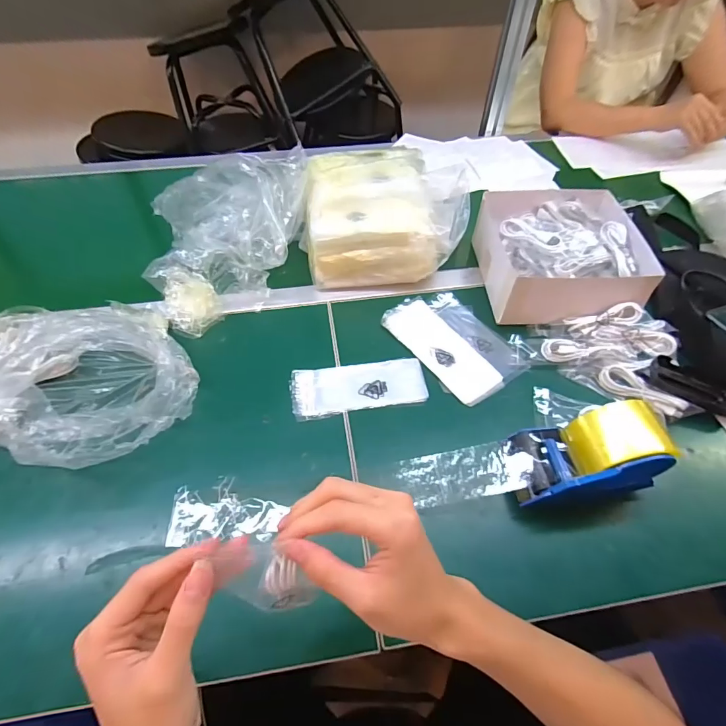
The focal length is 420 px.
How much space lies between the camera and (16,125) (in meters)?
1.592

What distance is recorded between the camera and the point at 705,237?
0.737 meters

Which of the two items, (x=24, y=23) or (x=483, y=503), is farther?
(x=24, y=23)

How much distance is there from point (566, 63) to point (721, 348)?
84.6 centimetres

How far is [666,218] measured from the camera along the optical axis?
2.486ft

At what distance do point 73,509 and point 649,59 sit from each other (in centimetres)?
151.2

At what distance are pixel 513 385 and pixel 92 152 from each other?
63.67 inches

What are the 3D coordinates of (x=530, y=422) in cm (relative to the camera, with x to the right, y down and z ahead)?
(20.4, 7.2, 51.1)

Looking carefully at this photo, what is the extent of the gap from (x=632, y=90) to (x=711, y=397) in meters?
0.974

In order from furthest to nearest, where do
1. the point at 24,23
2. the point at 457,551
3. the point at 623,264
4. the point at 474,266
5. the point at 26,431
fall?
the point at 24,23 → the point at 474,266 → the point at 623,264 → the point at 26,431 → the point at 457,551

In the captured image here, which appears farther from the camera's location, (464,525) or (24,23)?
(24,23)

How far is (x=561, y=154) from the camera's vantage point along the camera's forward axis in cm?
93.3

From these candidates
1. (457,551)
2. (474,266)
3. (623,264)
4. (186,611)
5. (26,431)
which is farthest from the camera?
(474,266)

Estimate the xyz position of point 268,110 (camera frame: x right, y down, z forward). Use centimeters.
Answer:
(-31.3, -83.9, 139.0)

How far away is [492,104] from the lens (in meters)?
0.924

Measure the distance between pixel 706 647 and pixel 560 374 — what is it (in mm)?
873

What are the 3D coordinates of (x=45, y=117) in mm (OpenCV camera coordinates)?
(-1259, -973, 1660)

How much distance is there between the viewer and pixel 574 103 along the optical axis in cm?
102.6

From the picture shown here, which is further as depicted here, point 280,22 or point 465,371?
point 280,22

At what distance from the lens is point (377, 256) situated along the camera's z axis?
0.615 meters

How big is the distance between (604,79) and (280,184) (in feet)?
3.264

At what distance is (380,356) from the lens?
1.909 feet

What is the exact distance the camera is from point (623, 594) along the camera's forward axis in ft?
1.320
